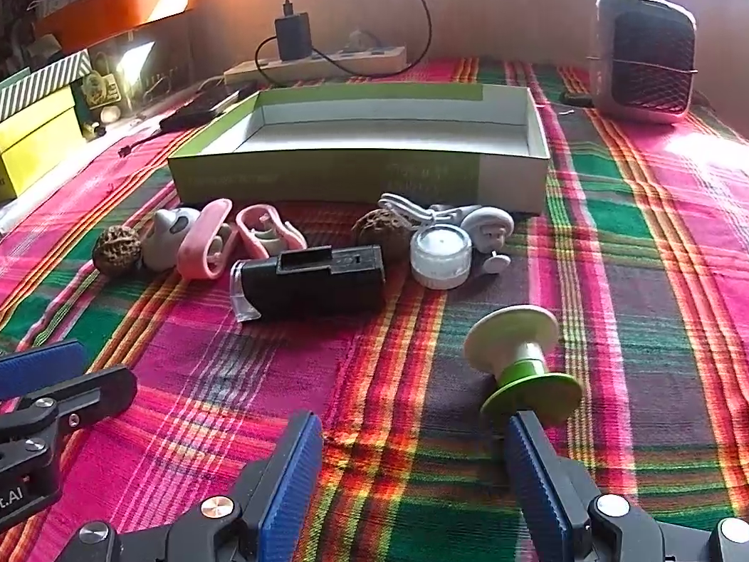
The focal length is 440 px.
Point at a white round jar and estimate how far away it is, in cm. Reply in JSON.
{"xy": [442, 256], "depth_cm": 18.7}
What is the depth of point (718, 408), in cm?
14.0
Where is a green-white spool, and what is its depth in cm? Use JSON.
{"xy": [524, 365], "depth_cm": 13.2}
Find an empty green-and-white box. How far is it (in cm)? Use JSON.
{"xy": [362, 169], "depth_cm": 23.6}
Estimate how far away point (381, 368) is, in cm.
16.6
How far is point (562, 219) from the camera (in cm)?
23.6
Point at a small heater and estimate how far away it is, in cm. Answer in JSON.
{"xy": [644, 58], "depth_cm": 32.2}
